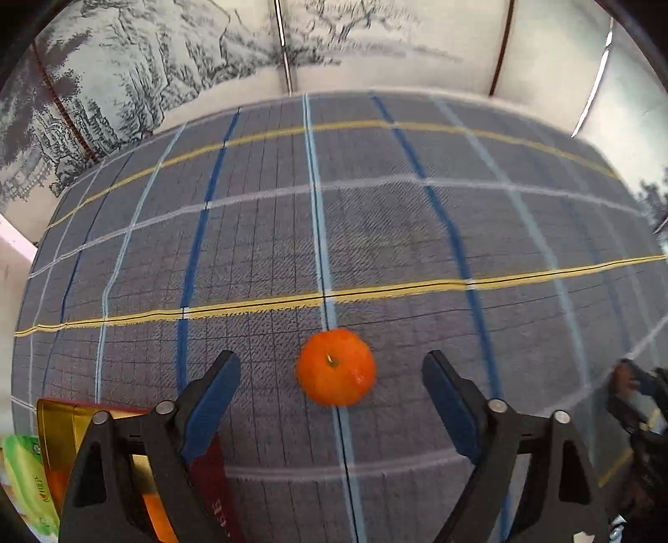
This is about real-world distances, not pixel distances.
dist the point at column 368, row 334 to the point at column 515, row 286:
13 cm.
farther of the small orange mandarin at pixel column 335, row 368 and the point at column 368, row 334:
The point at column 368, row 334.
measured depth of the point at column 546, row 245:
18 cm.
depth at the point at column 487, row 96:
43 cm.
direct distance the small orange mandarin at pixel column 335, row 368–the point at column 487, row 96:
72 cm.
